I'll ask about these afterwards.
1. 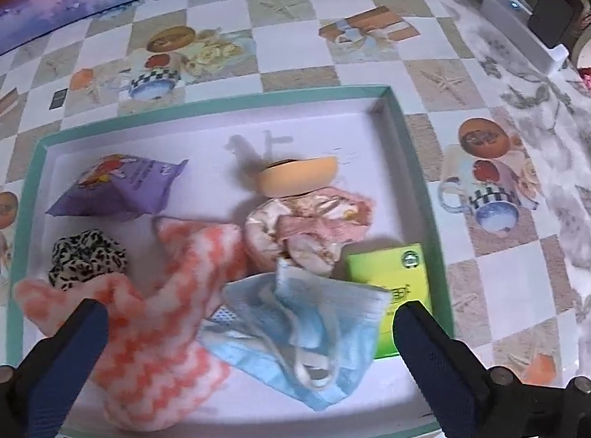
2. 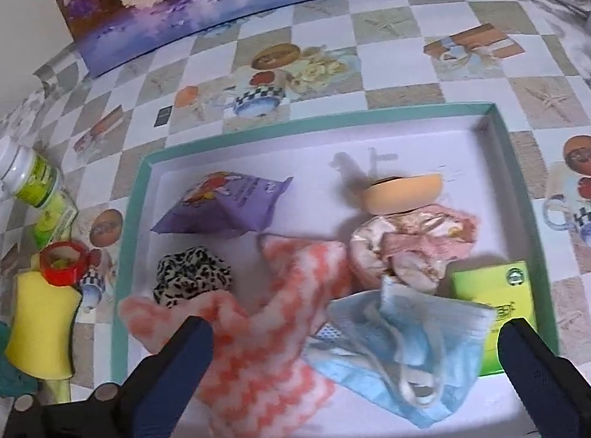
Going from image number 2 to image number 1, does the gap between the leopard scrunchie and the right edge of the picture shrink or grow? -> Grow.
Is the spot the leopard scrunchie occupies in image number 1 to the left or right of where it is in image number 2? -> Left.
